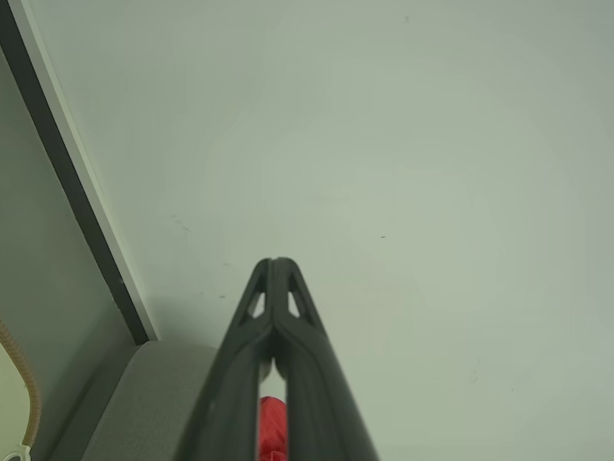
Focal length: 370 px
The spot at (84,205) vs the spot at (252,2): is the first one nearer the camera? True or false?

False.

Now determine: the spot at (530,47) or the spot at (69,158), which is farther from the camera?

The spot at (69,158).

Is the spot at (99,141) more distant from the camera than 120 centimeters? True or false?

False.

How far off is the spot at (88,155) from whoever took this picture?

About 57.4 centimeters.

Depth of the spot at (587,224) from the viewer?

About 56.0 centimeters.

